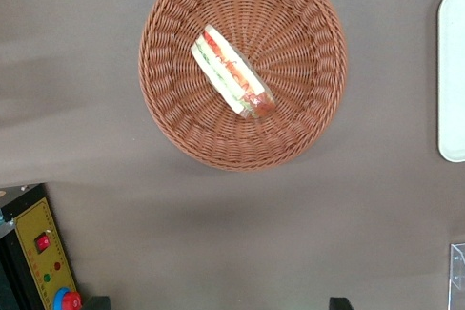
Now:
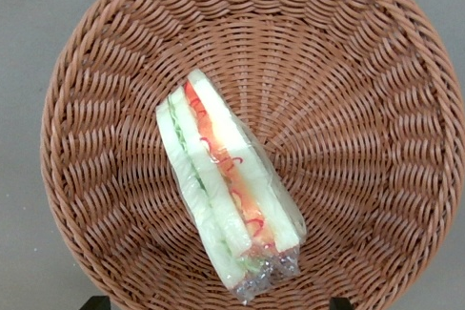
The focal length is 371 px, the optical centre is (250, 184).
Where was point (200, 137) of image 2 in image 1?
[216, 56]
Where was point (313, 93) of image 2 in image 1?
[268, 28]
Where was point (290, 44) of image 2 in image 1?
[253, 4]
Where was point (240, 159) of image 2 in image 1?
[235, 62]
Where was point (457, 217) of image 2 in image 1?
[360, 87]
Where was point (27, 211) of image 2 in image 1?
[127, 117]
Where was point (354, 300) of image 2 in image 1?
[305, 134]
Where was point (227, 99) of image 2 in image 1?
[225, 38]
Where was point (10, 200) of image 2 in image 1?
[117, 113]
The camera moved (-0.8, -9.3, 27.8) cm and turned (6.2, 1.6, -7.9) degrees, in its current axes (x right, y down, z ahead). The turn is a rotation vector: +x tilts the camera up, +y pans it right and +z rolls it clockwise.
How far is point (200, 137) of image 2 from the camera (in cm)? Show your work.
Same point in image 1: (216, 56)
Lens distortion: small
Without the rotation = (216, 56) rotated by (-6.2, -1.6, 7.9) degrees = (221, 95)
Parallax in y = 95 - 137 = -42 px
Pixels from centre = 95 - 184 = -89 px
Depth = (focal length * move down - pixels from centre * move ahead) / parallax = (371 * (-9.3) - (-89) * 27.8) / (-42) = (-3450.3 - (-2474.2)) / (-42) = -976.1 / (-42) = 23.2 cm
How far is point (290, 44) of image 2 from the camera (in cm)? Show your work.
Same point in image 1: (253, 4)
Lens distortion: small
Without the rotation = (253, 4) rotated by (-6.2, -1.6, 7.9) degrees = (264, 53)
Parallax in x = 264 - 290 = -26 px
Pixels from centre = 264 - 250 = 14 px
Depth = (focal length * move right - pixels from centre * move ahead) / parallax = (371 * (-0.8) - 14 * 27.8) / (-26) = (-296.8 - 389.2) / (-26) = -686 / (-26) = 26.4 cm
